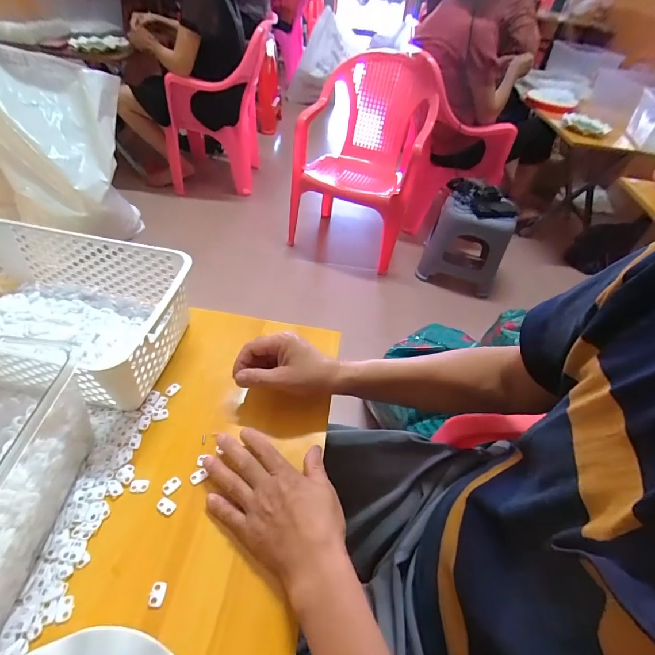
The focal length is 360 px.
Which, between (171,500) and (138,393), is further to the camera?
(138,393)

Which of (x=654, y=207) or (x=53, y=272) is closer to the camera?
(x=53, y=272)

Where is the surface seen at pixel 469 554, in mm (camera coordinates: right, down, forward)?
(130, 209, 328)

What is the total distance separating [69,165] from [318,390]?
1270 mm

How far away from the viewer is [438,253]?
1.403 metres

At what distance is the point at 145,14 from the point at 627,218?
2.265 metres

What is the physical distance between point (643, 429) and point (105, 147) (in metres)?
1.558

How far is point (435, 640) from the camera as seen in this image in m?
0.364

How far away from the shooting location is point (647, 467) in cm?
20.0

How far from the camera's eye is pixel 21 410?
369 mm

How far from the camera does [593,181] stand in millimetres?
1710

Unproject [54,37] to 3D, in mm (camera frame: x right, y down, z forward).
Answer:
(-1123, -1188, 1494)

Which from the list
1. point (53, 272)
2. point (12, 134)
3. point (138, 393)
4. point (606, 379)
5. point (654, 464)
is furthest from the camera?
point (12, 134)

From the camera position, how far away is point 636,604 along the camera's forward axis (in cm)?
16.8

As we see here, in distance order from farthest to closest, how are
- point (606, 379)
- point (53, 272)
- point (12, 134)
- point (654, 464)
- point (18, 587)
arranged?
point (12, 134) > point (53, 272) > point (18, 587) > point (606, 379) > point (654, 464)

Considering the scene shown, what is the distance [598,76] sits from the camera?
74.12 inches

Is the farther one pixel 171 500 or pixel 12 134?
pixel 12 134

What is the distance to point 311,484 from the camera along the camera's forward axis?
36.9cm

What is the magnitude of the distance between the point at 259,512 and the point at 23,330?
1.313ft

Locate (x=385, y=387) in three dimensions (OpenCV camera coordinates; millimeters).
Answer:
(71, 76, 447)

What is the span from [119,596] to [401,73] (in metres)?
1.661

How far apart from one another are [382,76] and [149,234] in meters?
1.261

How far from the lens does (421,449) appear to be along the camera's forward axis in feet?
1.683
